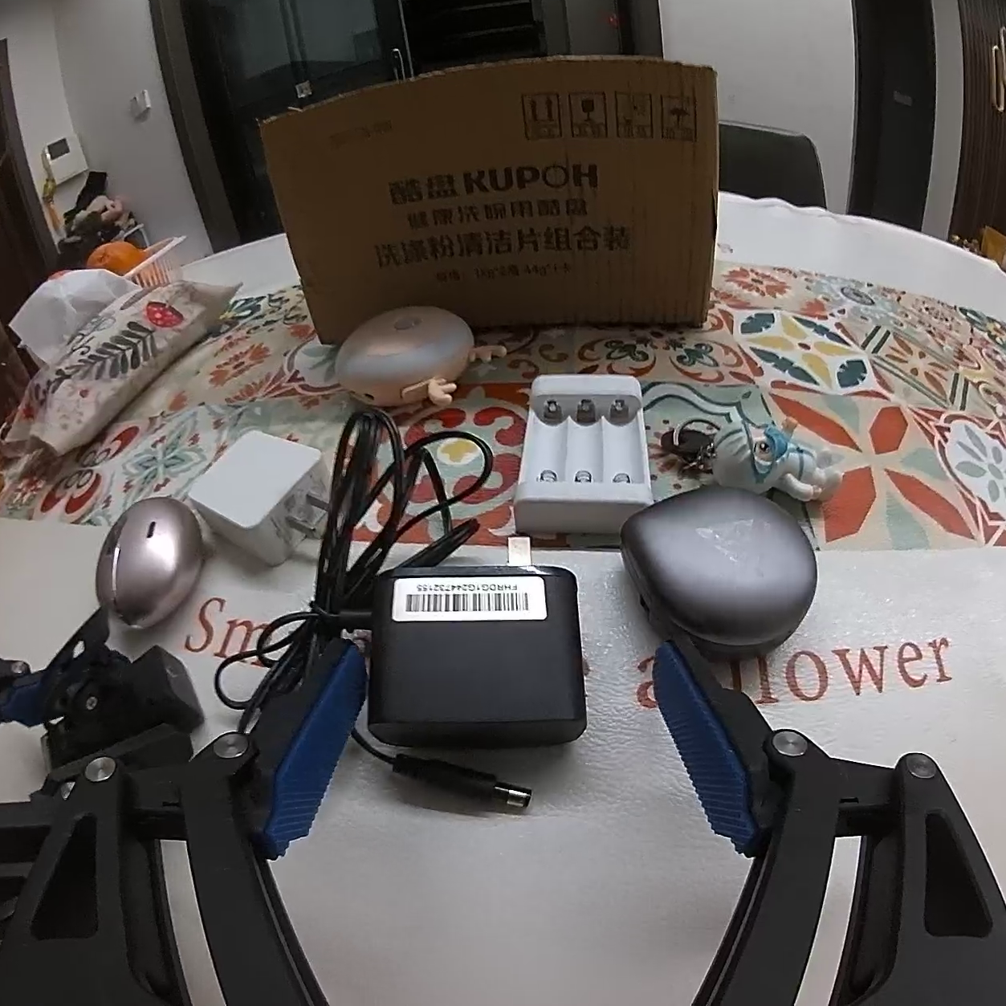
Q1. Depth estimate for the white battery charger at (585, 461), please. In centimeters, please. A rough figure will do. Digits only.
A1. 18

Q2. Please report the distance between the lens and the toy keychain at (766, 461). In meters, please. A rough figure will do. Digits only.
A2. 0.15

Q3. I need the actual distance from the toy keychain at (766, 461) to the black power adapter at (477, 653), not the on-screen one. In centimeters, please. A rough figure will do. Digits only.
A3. 12

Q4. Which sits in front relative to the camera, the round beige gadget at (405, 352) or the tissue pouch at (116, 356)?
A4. round beige gadget

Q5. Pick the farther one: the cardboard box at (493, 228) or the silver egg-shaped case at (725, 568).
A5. cardboard box

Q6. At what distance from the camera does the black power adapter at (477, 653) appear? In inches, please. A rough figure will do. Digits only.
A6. 4

